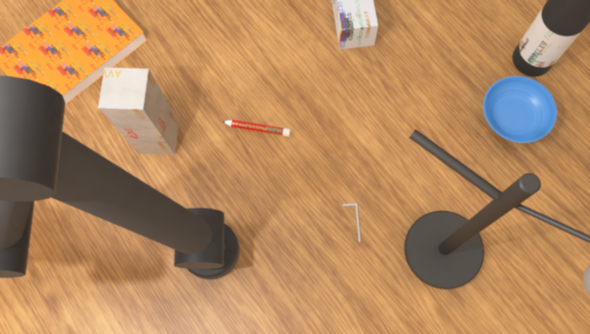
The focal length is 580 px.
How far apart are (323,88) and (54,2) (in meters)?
0.584

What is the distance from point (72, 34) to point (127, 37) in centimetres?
10.9

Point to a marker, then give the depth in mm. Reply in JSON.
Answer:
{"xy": [258, 127], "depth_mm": 1078}

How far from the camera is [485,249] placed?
39.83 inches

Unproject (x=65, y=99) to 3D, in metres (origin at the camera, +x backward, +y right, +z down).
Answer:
(-1.109, -0.440, -0.129)

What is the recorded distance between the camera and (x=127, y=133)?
980mm

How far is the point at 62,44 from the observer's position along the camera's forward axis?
3.684 feet

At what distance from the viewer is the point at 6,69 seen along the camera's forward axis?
1.110 meters

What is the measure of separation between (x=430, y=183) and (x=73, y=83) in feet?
2.275

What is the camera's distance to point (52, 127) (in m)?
0.478

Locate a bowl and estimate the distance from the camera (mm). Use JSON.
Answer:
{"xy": [520, 109], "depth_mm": 1085}

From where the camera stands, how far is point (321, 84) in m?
1.116

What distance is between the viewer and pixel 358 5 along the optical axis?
1082mm

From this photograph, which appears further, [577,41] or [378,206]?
[577,41]

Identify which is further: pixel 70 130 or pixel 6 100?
pixel 70 130

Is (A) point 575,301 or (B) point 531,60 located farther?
(B) point 531,60

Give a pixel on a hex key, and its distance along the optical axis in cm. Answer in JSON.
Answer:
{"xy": [357, 218], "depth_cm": 103.0}

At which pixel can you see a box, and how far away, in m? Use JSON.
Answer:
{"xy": [139, 110], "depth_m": 0.880}

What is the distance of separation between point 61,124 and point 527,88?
0.870 meters

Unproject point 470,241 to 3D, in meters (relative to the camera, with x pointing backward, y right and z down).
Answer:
(-1.002, 0.305, 0.130)

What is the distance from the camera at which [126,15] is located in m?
1.138
